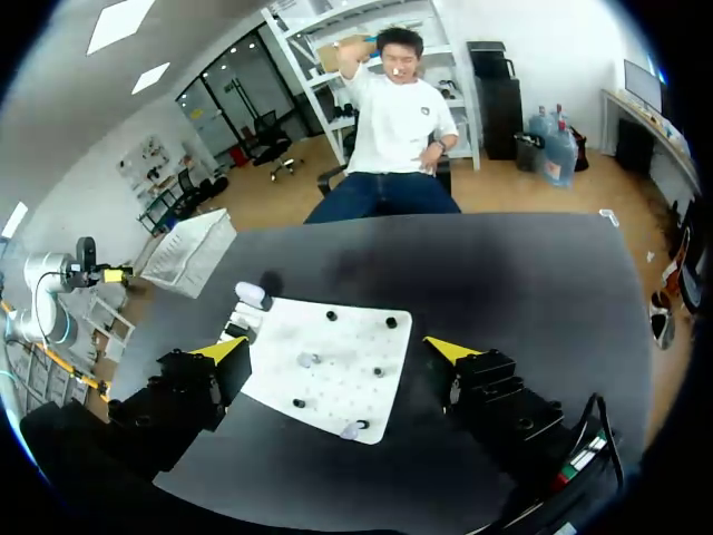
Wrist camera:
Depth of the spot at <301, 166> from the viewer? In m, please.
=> 2.766m.
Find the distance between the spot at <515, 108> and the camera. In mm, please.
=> 1117mm.
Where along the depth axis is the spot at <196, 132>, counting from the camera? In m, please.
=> 3.296m.
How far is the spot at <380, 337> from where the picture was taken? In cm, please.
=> 26.3cm.
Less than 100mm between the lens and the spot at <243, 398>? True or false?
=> False.
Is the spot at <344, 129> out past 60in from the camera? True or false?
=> True.
